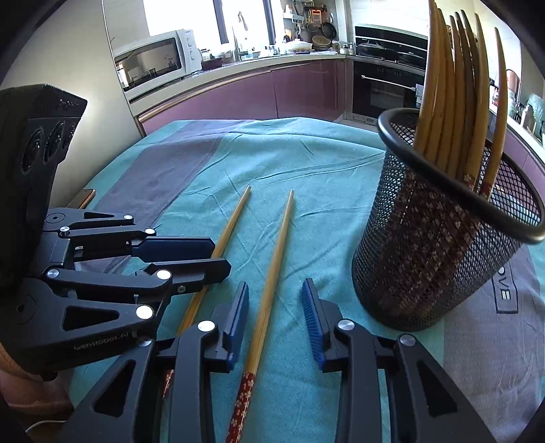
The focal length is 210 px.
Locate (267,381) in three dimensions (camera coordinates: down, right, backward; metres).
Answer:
(0.078, -0.003, -0.092)

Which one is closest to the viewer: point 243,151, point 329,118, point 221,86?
point 243,151

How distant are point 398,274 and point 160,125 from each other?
68.8 cm

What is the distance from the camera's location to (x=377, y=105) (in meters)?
1.649

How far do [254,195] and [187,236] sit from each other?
0.068m

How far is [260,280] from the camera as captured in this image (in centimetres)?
13.2

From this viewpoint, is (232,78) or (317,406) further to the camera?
(232,78)

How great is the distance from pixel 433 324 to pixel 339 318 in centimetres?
7.4

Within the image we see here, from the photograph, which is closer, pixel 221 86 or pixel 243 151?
pixel 243 151

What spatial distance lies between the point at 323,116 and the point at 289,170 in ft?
5.424

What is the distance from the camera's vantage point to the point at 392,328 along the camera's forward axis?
0.326 feet

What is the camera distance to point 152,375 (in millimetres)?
53

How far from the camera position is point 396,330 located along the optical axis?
9.9cm

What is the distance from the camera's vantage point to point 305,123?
258 millimetres

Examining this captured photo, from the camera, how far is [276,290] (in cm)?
12.6

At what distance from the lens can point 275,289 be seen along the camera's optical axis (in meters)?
0.127

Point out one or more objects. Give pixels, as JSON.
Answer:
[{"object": "microwave", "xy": [153, 61]}, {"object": "phone", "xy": [83, 197]}, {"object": "black mesh holder", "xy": [439, 251]}]

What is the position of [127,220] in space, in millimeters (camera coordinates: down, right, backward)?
(-11, -105, -122)
